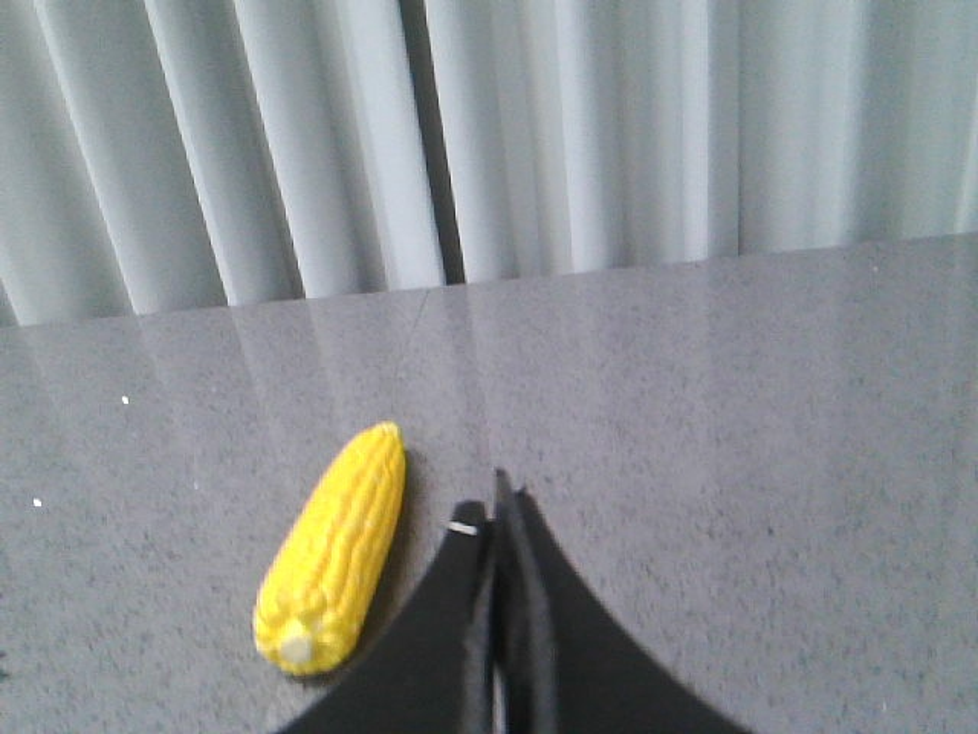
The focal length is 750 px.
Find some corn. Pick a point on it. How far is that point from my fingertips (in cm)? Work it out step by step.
Where the fingertips would meet: pixel (503, 555), depth: about 11.7 cm
Corn: pixel (335, 545), depth: about 34.5 cm
Forward = object depth - fingertip depth = 34.5 - 11.7 = 22.8 cm
Right of the fingertips: about -7.1 cm
Down from the fingertips: about 5.8 cm
Total distance = sqrt(forward^2 + right^2 + down^2) = sqrt(22.8^2 + (-7.1)^2 + 5.8^2) = 24.6 cm
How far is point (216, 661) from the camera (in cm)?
35.4
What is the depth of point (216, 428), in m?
0.565
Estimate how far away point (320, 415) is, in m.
0.565
